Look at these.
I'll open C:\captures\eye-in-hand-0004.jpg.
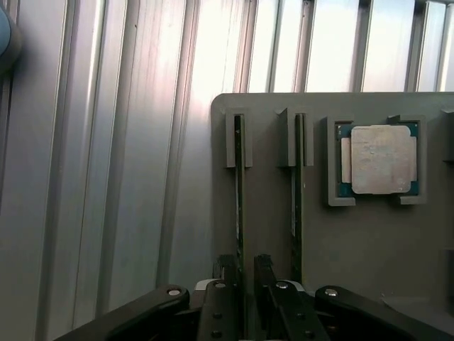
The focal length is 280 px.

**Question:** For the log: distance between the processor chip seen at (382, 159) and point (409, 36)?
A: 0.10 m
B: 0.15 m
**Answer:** A: 0.10 m

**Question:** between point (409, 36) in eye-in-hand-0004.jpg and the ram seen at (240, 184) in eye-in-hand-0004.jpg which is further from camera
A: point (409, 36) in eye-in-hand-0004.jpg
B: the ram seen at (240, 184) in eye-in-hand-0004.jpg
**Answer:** A: point (409, 36) in eye-in-hand-0004.jpg

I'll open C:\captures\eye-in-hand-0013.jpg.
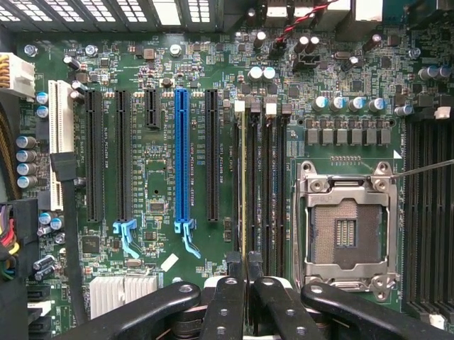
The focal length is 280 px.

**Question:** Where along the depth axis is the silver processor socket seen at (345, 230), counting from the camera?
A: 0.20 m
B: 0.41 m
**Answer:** A: 0.20 m

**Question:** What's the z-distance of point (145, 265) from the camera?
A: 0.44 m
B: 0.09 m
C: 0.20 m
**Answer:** C: 0.20 m

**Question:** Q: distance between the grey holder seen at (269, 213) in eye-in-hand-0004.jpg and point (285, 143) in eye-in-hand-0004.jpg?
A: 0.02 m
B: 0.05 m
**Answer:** B: 0.05 m

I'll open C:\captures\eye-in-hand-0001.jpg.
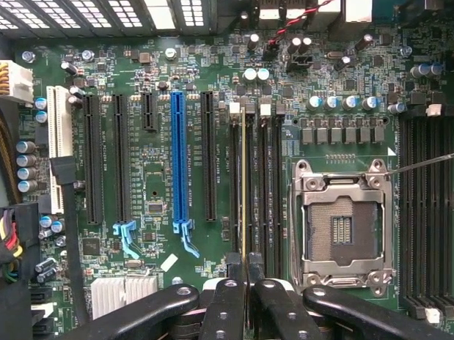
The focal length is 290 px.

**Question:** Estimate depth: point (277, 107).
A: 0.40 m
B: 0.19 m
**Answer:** B: 0.19 m

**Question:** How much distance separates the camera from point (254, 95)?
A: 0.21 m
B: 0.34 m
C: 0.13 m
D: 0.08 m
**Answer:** A: 0.21 m

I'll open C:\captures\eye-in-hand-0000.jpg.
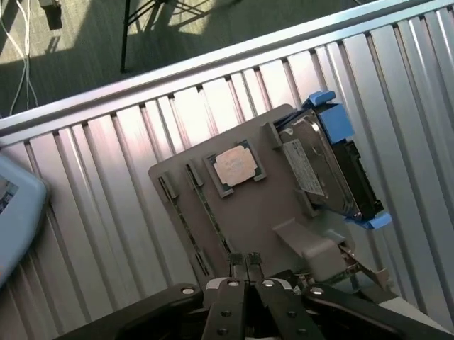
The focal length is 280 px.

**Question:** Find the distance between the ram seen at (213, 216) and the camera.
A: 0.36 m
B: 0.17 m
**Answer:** A: 0.36 m

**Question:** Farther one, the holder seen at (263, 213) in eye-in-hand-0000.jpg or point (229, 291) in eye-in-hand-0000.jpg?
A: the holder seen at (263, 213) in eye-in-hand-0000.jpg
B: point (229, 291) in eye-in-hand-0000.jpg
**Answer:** A: the holder seen at (263, 213) in eye-in-hand-0000.jpg

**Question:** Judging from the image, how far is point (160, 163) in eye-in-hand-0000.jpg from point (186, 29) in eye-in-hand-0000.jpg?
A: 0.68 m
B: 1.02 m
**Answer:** B: 1.02 m

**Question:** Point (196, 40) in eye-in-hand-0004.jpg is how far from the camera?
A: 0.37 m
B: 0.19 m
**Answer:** B: 0.19 m

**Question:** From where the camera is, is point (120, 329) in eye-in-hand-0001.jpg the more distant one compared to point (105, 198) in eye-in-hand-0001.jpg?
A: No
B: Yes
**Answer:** A: No

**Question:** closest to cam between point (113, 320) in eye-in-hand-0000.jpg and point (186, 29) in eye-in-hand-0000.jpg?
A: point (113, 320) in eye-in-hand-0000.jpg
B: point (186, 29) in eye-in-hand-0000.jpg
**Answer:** A: point (113, 320) in eye-in-hand-0000.jpg

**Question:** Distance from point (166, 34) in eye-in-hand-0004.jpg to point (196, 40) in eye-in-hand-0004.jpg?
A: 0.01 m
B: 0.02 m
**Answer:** B: 0.02 m

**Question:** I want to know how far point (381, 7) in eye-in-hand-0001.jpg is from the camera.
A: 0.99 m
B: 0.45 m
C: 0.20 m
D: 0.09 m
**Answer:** C: 0.20 m

